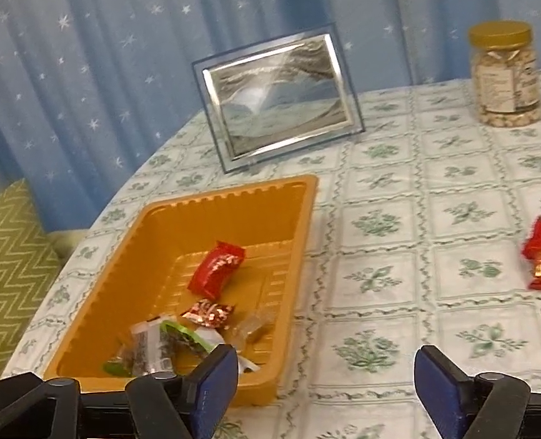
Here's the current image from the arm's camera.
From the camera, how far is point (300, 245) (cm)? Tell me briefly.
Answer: 38.9 centimetres.
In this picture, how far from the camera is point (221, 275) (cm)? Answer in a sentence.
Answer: Its depth is about 45.7 centimetres.
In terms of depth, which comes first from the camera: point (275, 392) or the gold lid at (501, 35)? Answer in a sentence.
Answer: Point (275, 392) is nearer.
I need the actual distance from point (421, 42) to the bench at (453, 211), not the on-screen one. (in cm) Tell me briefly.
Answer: Straight line: 47.2 centimetres.
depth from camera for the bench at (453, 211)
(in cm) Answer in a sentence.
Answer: The camera is 46.2 centimetres from the bench at (453, 211).
